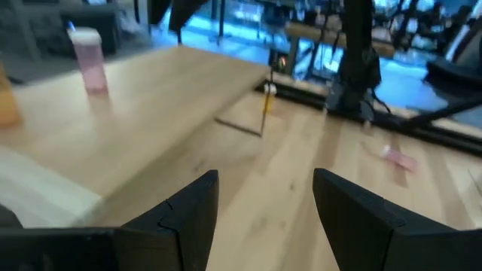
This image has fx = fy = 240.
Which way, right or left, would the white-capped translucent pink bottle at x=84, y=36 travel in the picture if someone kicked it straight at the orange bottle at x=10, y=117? left
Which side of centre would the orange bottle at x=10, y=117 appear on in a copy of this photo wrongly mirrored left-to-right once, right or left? right
